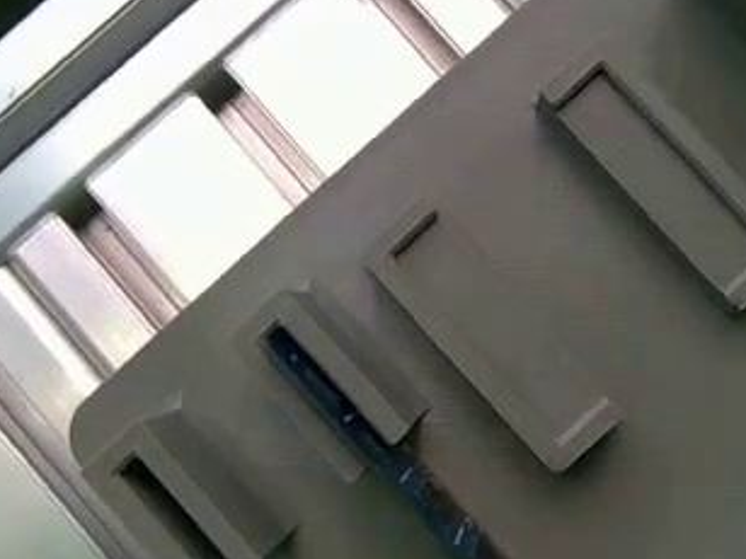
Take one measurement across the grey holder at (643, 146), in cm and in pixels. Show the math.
Physical span ≈ 1.8 cm
Edges: (637, 207), (706, 143)
Span in pixels = √((706 - 637)² + (207 - 143)²) = 94 px
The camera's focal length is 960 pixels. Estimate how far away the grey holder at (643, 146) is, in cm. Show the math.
Depth = focal length × physical span / span in pixels = 960 × 1.8 / 94 = 18.4 cm
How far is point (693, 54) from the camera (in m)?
0.198
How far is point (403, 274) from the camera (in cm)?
18.6
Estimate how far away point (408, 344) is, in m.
0.196
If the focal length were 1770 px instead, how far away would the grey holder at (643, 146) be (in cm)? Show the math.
Depth = focal length × physical span / span in pixels = 1770 × 1.8 / 94 = 33.9 cm
